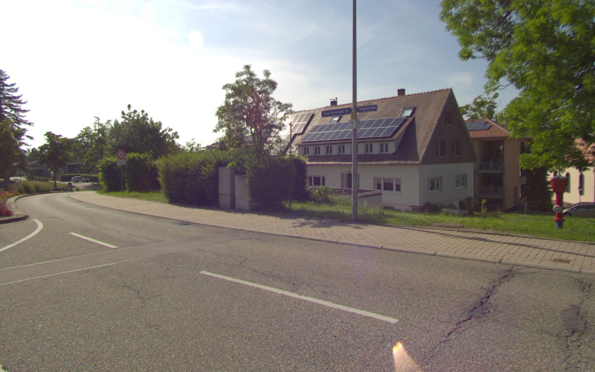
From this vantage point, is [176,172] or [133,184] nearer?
[176,172]

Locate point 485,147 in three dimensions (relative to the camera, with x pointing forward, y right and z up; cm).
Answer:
(5690, 2529, 510)

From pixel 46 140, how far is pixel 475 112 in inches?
2984

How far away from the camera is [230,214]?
1314 centimetres

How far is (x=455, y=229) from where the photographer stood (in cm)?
913

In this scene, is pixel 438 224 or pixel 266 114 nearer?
pixel 438 224

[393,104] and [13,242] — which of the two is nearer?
[13,242]

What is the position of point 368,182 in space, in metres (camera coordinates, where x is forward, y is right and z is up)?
(37.33, 6.41, 0.33)

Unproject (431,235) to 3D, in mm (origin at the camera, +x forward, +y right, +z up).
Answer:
(8727, 2780, -985)

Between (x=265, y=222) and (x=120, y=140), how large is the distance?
31857mm

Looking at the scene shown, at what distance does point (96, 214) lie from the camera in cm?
1456

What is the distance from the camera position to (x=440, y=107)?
35.8 meters

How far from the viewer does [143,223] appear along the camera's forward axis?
39.1ft

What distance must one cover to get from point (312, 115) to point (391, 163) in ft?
49.8

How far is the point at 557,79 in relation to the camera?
803 centimetres

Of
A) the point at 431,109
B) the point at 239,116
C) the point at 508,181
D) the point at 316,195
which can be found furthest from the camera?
the point at 508,181

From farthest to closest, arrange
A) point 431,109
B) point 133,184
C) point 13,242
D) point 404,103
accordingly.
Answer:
point 404,103
point 431,109
point 133,184
point 13,242

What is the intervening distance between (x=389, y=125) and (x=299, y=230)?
29544mm

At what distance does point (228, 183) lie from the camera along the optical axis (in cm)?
1444

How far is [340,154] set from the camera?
39.8 m

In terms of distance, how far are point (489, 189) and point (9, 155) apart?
209 feet

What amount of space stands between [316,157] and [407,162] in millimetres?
10537

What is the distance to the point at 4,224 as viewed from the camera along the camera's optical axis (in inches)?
462
